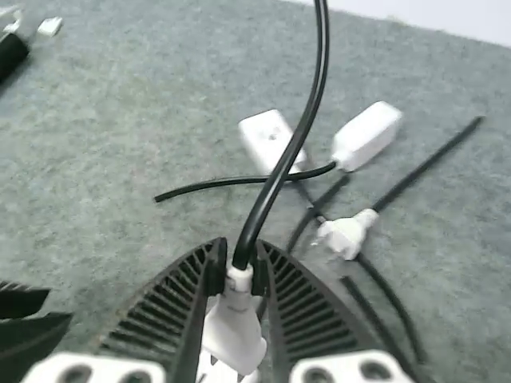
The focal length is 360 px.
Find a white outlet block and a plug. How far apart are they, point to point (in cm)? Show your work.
White outlet block: at (267, 133), depth ≈ 26.9 cm
Plug: at (371, 131), depth ≈ 25.9 cm
Difference across the image ≈ 7.4 cm
Depth difference = 26.9 - 25.9 = 1.0 cm
Distance = sqrt(difference across the image^2 + depth difference^2) = sqrt(7.4^2 + 1.0^2) = 7.5 cm
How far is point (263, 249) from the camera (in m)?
0.123
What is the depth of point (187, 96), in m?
0.361
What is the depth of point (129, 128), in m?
0.337
